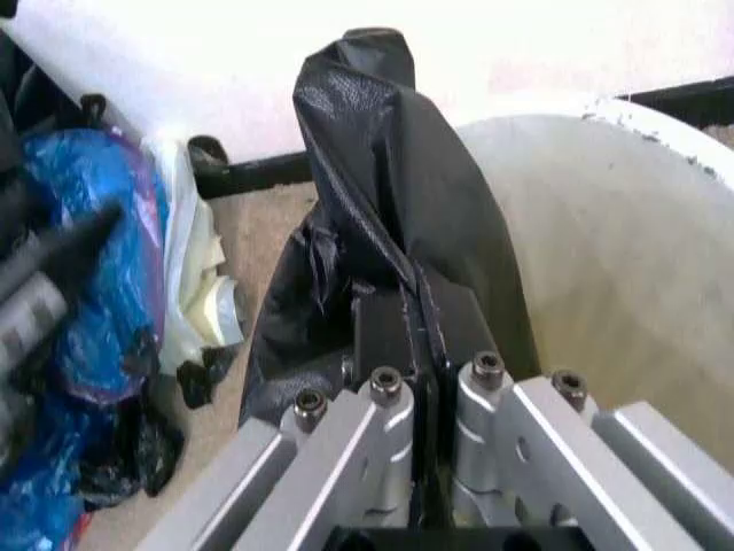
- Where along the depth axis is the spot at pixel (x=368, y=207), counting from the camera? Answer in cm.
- ~13.3 centimetres
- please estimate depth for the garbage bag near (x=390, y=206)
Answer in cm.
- ~13.0 centimetres
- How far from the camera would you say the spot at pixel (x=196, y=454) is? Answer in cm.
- ~52.7 centimetres
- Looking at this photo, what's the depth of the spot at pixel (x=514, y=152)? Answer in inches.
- ~9.3 inches
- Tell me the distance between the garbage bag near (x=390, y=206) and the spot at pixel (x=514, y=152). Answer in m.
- ~0.145 metres
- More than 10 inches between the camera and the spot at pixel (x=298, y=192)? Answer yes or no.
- yes
